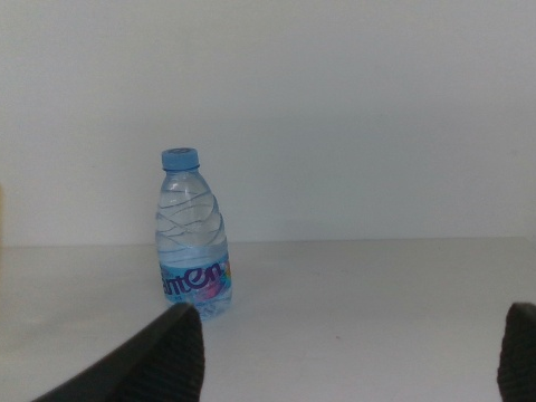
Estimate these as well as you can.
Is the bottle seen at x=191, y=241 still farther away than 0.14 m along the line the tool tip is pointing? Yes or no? yes
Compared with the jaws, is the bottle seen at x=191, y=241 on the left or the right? left
